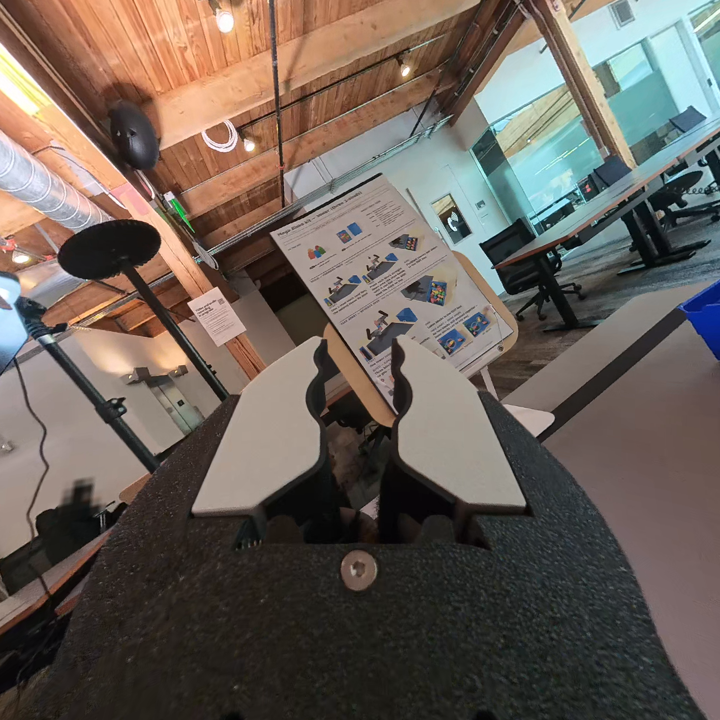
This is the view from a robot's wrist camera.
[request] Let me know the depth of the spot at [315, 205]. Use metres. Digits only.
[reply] 4.700
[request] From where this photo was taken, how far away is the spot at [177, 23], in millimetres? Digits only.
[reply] 2135
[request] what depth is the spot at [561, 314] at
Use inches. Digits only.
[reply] 98.2
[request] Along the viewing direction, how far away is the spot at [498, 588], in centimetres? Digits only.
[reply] 4.7
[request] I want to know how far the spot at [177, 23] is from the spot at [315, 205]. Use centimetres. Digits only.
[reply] 263.4
